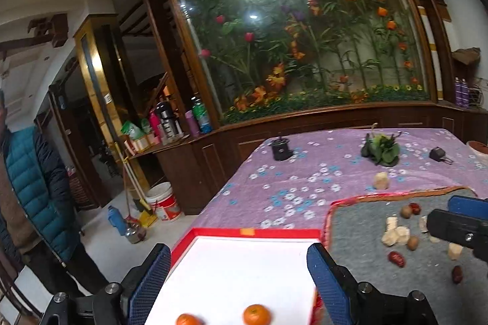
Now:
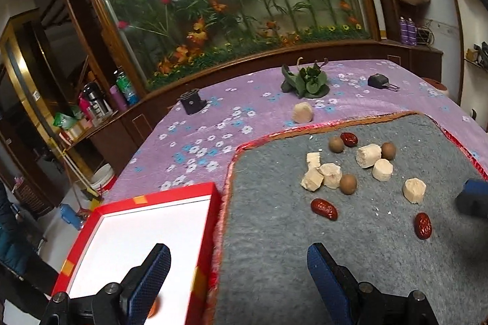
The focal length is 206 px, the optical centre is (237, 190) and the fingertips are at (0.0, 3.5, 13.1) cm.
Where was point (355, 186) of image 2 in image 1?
[417, 244]
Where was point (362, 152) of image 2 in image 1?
[424, 220]
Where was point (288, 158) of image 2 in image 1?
[371, 218]
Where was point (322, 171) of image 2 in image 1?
[397, 232]
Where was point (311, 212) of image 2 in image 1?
[388, 260]
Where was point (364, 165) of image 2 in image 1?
[424, 230]
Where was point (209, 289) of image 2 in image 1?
[315, 308]
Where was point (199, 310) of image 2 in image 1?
[311, 323]
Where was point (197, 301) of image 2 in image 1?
[311, 317]
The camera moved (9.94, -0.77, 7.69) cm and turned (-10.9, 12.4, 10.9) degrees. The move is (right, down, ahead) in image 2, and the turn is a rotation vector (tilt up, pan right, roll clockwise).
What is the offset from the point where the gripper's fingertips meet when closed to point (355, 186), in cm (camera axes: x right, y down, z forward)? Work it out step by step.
Same point in image 1: (417, 244)
Lens distortion: too large to triangulate
Estimated depth ≈ 20.3 cm
Right of the camera ≈ 13.2 cm
Down from the camera ≈ -0.4 cm
From the fingertips = (right, down, depth) − fingertips = (13.2, -0.4, 20.3) − (0.0, 3.5, 13.1) = (13.2, -3.9, 7.2) cm
Between the fingers? no
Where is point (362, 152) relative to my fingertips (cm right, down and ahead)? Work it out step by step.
Same point in image 1: (424, 220)
Lens distortion: too large to triangulate
Estimated depth ≈ 22.0 cm
Right of the camera ≈ 15.6 cm
Down from the camera ≈ -4.7 cm
From the fingertips = (right, down, depth) − fingertips = (15.6, -4.7, 22.0) − (0.0, 3.5, 13.1) = (15.6, -8.2, 8.9) cm
Between the fingers? no
